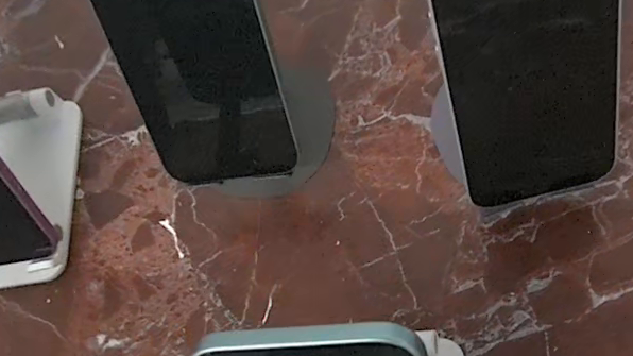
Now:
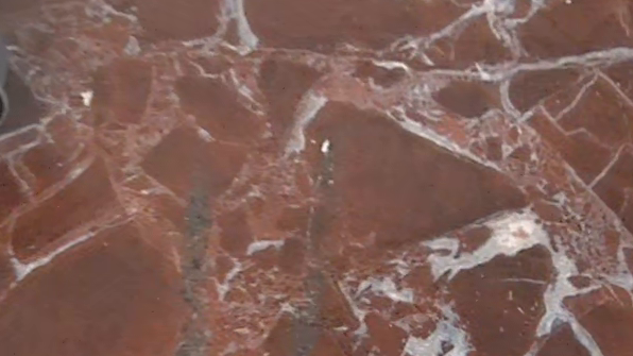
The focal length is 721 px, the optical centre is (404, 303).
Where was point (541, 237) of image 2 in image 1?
out of view
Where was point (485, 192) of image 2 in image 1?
out of view
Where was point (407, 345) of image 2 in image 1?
out of view
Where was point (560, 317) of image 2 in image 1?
out of view
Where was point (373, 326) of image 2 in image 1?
out of view
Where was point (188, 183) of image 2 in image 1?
out of view
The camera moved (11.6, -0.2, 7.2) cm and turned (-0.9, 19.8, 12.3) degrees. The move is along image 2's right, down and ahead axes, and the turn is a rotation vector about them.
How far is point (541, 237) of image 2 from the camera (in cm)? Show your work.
Match in image 1: out of view, so can't triangulate
Estimated depth ≈ 29.9 cm
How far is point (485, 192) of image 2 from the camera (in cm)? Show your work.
Match in image 1: out of view, so can't triangulate
Estimated depth ≈ 30.3 cm
